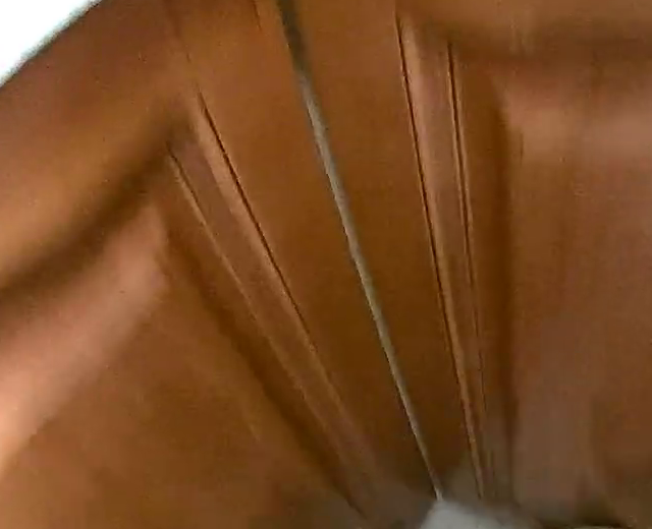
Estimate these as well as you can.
Point (504, 490) is farther from the camera than point (430, 52) by 33.7 centimeters.
In camera coordinates, point (619, 427) has a depth of 33.7 centimeters.
When point (291, 150) and point (600, 190) are compared by distance to the camera, the closer is point (600, 190).
From the lens, point (138, 47) is about 18.5 centimeters away.
The z-distance from the camera to point (74, 380) is 20.8 centimeters.
Taking depth into account, point (619, 427) and point (291, 150) are 24.7 centimeters apart.
The estimated distance from point (504, 490) to point (74, 380) is 47.1 centimeters.
A straight line from point (600, 190) to point (430, 52) would be 8.2 centimeters long.
